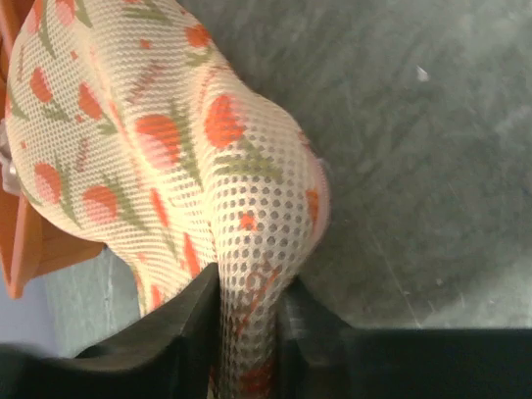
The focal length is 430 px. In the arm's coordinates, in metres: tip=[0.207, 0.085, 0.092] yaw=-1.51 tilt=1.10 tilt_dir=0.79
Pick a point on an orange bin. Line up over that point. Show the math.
Orange bin: at (40, 249)
Going straight down, the gripper lands at: (396, 241)
Gap right in the image ~ -0.303 m
Gap up in the image ~ -0.043 m
Image right, in the arm's axes = (cos(yaw), sin(yaw)) = (cos(-1.51), sin(-1.51)) = (0.061, -0.998)
Image up, in the arm's axes = (-sin(yaw), cos(yaw)) = (0.998, 0.061)
Move = gap right * image right + gap up * image up = -0.303 * (0.061, -0.998) + (-0.043) * (0.998, 0.061) = (-0.061, 0.300) m
Target = tip + move = (0.207, 0.085) + (-0.061, 0.300) = (0.146, 0.385) m
Length of the move = sqrt((-0.061)**2 + 0.300**2) = 0.306 m
Lined up to begin with (within 0.02 m)? 0.306 >= 0.02, so no
